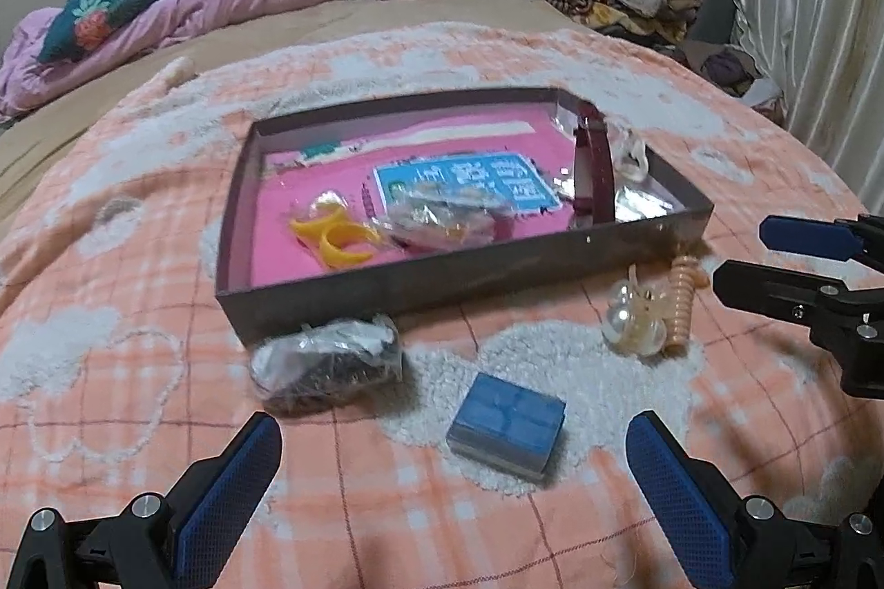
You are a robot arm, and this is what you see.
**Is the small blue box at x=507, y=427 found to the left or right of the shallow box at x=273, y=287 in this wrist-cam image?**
right

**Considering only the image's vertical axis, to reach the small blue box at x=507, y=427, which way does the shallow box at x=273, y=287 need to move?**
down

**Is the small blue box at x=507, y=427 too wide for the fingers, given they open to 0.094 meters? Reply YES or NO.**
NO

